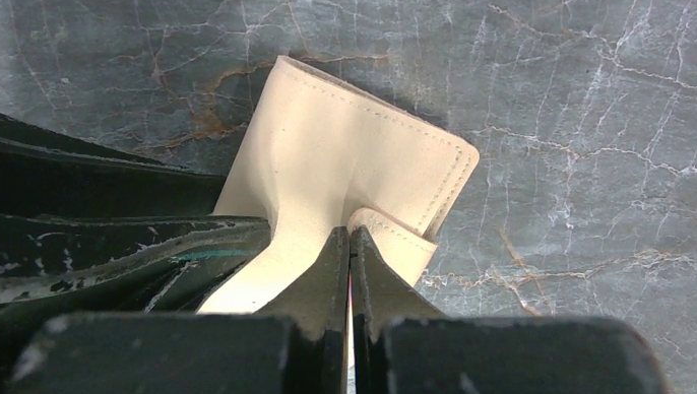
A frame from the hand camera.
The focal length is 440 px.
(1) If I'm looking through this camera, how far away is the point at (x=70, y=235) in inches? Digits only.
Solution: 3.4
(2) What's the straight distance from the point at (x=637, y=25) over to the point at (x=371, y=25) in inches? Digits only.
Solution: 3.7
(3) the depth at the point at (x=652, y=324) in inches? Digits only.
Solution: 8.1
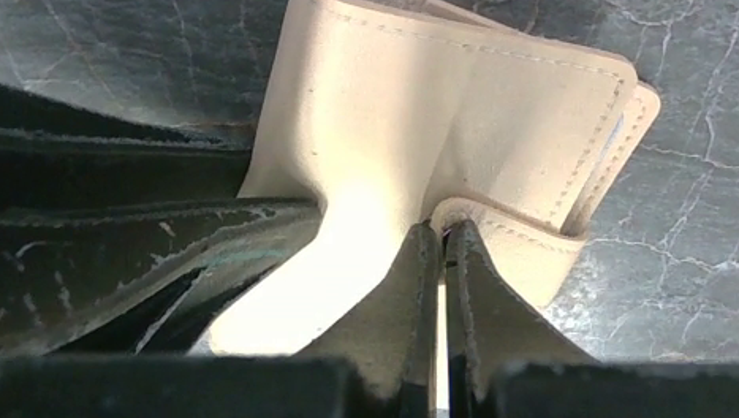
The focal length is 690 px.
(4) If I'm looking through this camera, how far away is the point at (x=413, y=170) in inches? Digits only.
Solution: 5.7
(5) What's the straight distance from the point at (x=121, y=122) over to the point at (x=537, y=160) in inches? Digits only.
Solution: 3.1
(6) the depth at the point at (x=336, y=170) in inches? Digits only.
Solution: 5.7
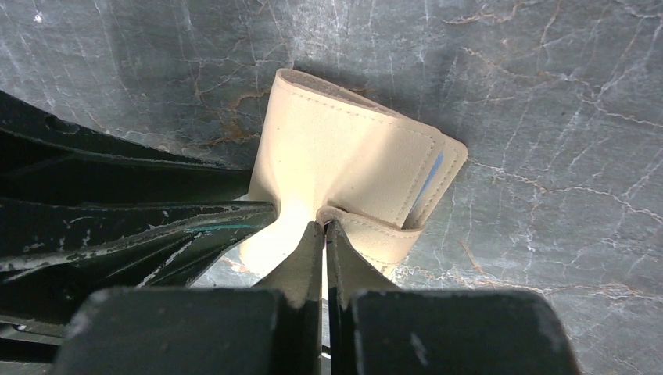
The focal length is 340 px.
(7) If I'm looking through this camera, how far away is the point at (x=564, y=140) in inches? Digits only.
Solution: 5.0
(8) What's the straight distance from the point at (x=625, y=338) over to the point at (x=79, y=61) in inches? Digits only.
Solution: 11.8
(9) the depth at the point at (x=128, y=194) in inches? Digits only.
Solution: 5.2
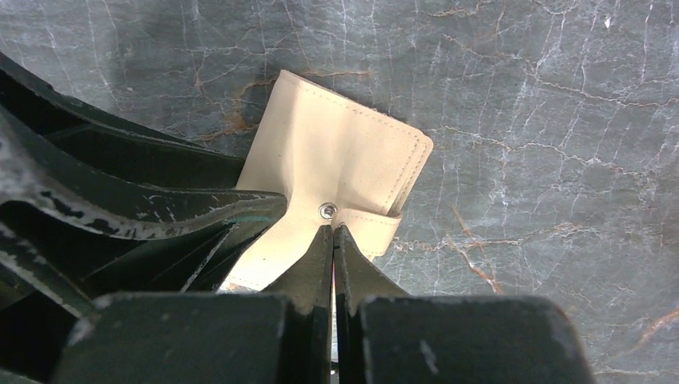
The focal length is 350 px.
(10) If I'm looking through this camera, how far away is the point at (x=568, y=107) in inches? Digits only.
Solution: 6.9
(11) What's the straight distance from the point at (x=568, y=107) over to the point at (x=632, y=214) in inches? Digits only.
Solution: 3.2
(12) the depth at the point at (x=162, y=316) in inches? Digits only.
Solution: 1.3
